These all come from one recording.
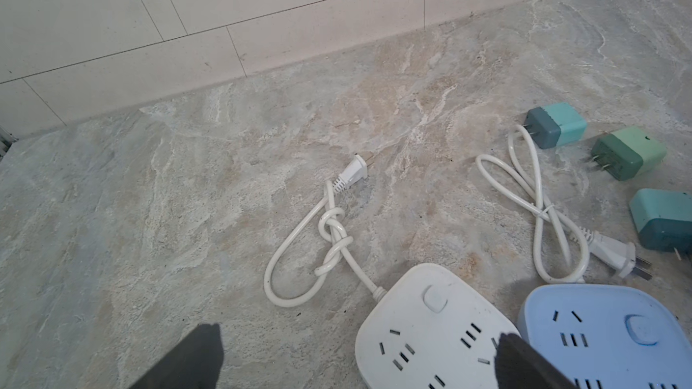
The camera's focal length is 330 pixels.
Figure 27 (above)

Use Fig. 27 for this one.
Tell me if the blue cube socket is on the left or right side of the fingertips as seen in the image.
Right
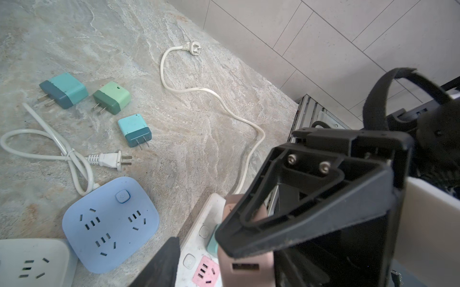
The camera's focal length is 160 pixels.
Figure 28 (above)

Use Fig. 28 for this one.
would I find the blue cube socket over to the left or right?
Left
